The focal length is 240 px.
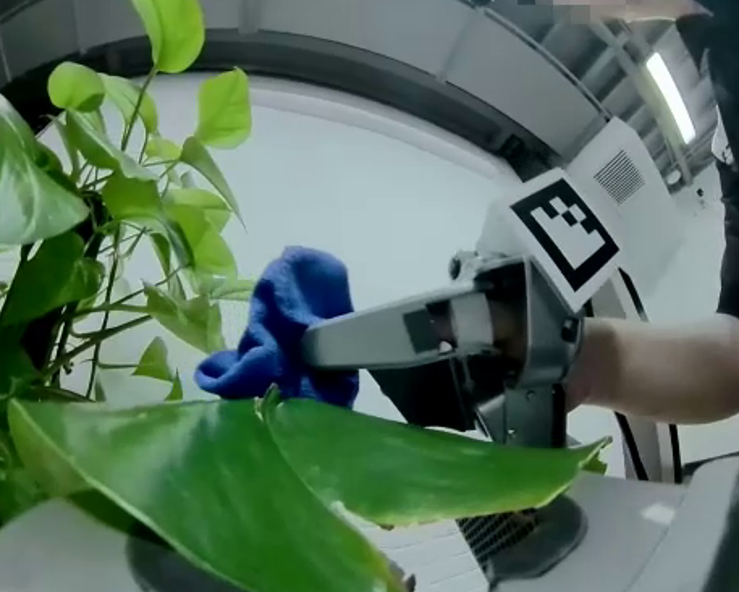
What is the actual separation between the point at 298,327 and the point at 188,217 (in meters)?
0.161

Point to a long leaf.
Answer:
(222, 482)

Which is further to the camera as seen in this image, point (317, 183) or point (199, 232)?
point (317, 183)

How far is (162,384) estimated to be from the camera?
0.399m

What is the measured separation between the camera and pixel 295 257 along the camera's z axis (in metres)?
0.140

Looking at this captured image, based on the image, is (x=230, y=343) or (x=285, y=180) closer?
(x=230, y=343)

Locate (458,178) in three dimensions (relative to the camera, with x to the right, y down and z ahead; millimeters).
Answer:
(521, -705, 1371)

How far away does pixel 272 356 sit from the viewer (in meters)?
0.125

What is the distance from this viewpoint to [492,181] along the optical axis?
1559mm

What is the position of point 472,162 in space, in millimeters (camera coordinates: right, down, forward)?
(678, -901, 1496)

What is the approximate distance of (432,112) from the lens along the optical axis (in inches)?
72.86

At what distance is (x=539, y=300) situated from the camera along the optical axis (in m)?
0.112

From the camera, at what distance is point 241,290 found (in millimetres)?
298

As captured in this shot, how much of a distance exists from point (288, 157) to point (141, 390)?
0.969m

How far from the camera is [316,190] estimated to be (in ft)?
2.916

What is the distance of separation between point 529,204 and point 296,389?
6.69 inches

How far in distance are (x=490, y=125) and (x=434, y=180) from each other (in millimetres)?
1368

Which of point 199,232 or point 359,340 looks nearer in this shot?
point 359,340
